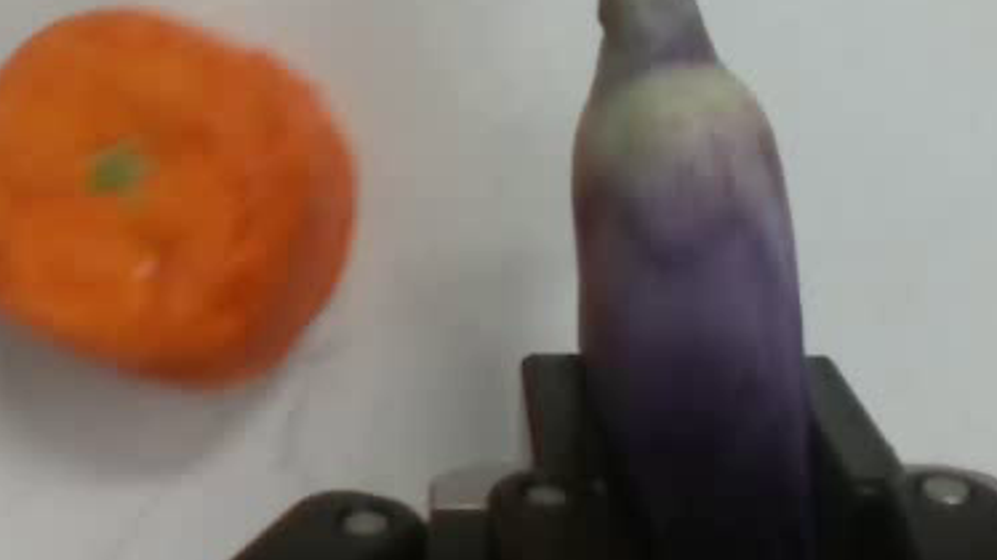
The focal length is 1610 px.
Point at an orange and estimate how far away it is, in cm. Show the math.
Position in the image: (158, 193)
Edge pixels: (101, 361), (216, 32)
Size in pixels = √((216 - 101)² + (361 - 32)²) = 349 px
True size ≈ 5.3 cm
Depth = focal length × true size / size in pixels = 1610 × 5.3 / 349 = 24.4 cm
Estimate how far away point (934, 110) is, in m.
0.276
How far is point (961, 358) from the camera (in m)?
0.273
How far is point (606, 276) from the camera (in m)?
0.152
